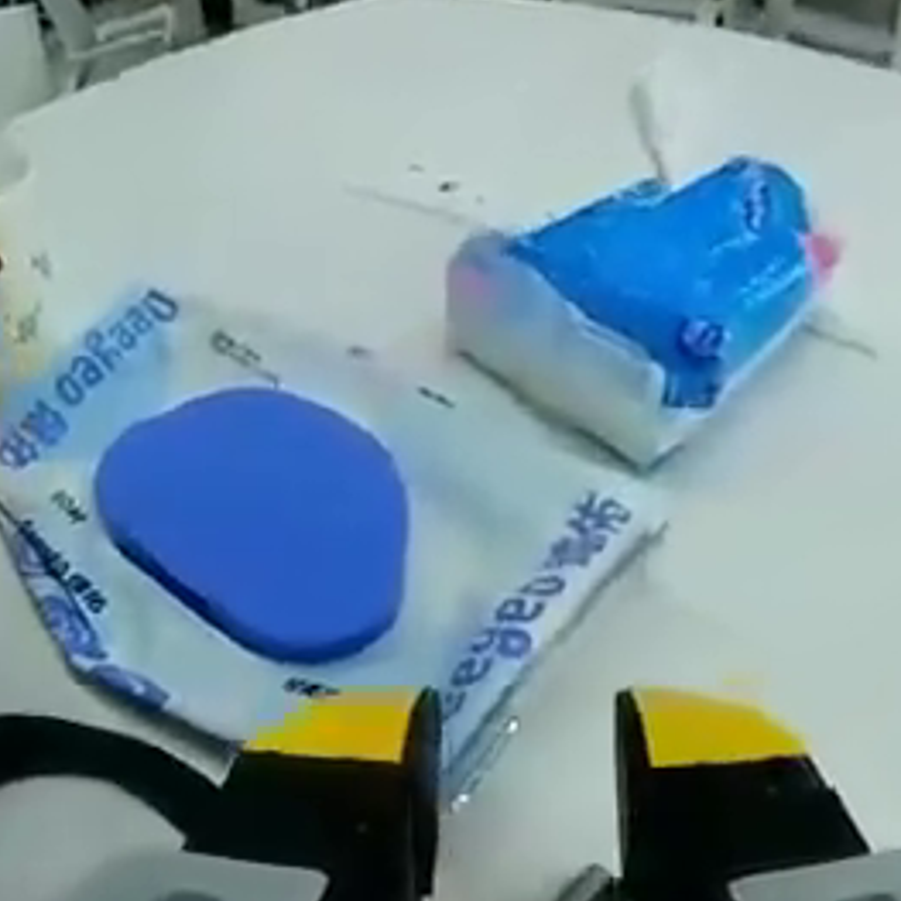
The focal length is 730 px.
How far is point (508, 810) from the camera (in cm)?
14.7
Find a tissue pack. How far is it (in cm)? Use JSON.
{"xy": [628, 313], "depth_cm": 22.4}
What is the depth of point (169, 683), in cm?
16.6
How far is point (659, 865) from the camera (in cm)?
7.2
